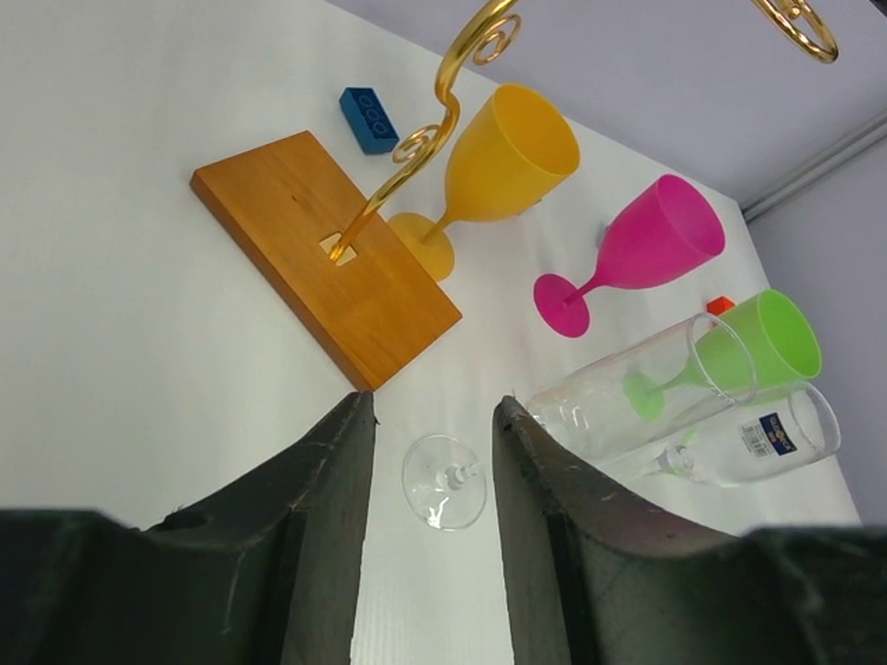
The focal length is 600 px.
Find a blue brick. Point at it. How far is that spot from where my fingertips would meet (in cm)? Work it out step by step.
Where the fingertips would meet: at (428, 410), depth ≈ 14.9 cm
Blue brick: at (363, 110), depth ≈ 56.8 cm
Forward = object depth - fingertip depth = 56.8 - 14.9 = 41.9 cm
Right of the fingertips ≈ -6.1 cm
Down from the fingertips ≈ -23.1 cm
Total distance = sqrt(forward^2 + right^2 + down^2) = sqrt(41.9^2 + (-6.1)^2 + (-23.1)^2) = 48.2 cm
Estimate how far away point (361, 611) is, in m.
0.383
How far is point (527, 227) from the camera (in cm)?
65.6
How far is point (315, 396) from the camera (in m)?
0.433
